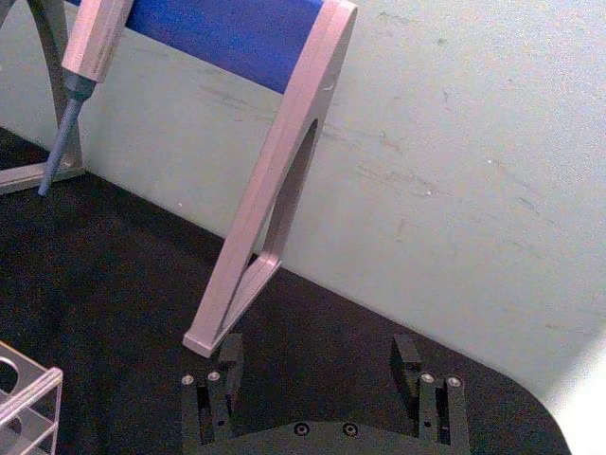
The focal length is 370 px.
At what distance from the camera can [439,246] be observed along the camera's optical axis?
39.9cm

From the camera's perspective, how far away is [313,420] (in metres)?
0.284

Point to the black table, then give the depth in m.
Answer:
(115, 285), 0.332 m

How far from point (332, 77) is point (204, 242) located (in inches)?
9.85

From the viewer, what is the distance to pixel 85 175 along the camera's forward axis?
1.560ft

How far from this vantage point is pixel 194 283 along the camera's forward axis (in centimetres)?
36.9

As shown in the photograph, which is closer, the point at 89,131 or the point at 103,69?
the point at 103,69

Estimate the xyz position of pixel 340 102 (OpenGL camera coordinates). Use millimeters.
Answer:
(40, 126, -377)

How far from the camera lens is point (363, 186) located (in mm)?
399

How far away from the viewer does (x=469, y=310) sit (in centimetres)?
41.4

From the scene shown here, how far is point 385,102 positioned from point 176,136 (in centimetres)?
24.4

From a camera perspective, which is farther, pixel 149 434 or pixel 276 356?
pixel 276 356

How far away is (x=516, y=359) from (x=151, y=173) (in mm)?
487

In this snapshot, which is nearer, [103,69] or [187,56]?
[103,69]

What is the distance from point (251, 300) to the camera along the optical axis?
1.192ft

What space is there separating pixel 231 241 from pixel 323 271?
0.623 ft

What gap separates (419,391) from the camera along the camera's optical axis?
0.133 m

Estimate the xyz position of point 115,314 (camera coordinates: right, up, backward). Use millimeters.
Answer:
(-152, -71, -305)
